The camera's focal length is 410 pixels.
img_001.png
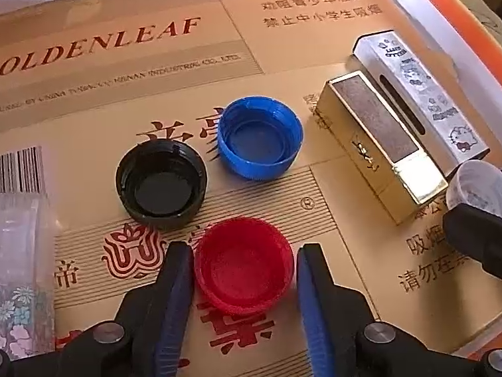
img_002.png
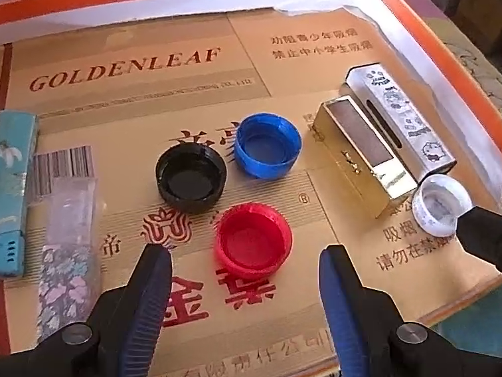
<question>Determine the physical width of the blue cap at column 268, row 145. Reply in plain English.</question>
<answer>The blue cap at column 268, row 145 measures 3.1 centimeters across.</answer>
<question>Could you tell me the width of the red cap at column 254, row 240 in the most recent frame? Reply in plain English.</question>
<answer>For the red cap at column 254, row 240 in the most recent frame, the width is 3.1 centimeters.</answer>
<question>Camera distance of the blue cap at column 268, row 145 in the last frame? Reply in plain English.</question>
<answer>By my estimate, the blue cap at column 268, row 145 in the last frame is 19.8 centimeters from the camera.</answer>
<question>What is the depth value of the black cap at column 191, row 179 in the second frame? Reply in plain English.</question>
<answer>By my estimate, the black cap at column 191, row 179 in the second frame is 17.8 centimeters from the camera.</answer>
